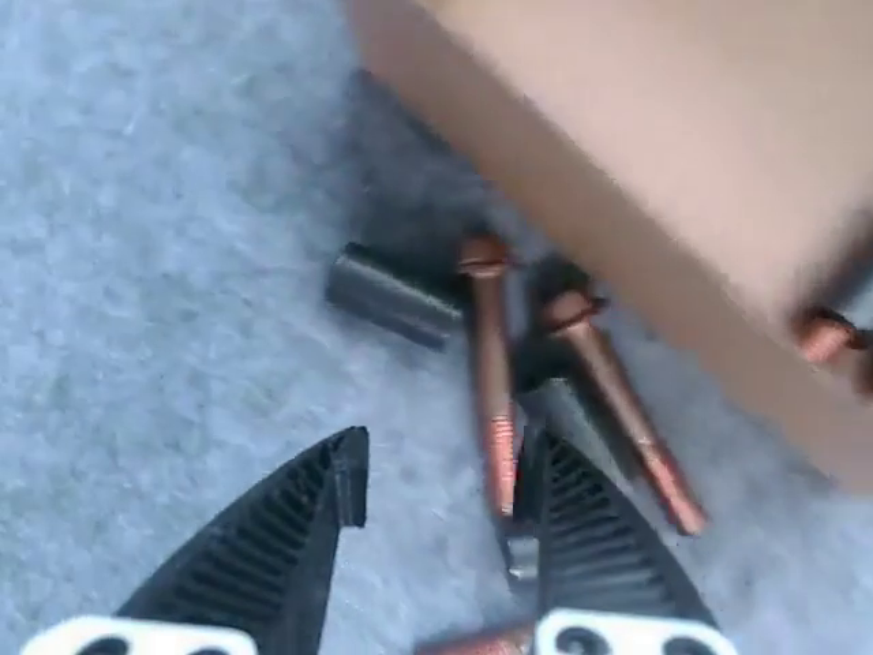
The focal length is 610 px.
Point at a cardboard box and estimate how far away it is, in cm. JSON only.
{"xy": [686, 143], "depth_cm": 17.6}
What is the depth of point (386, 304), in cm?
16.2
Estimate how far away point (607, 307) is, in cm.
16.8
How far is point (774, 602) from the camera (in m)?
0.173
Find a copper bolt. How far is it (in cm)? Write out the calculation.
Position in the image: (570, 310)
Endpoints: (562, 294), (685, 533)
Size in the image = √((685 − 562)² + (533 − 294)²) = 269 px
Real size ≈ 7.3 cm
Depth = focal length × real size ÷ size in the image = 610 × 7.3 ÷ 269 = 16.6 cm
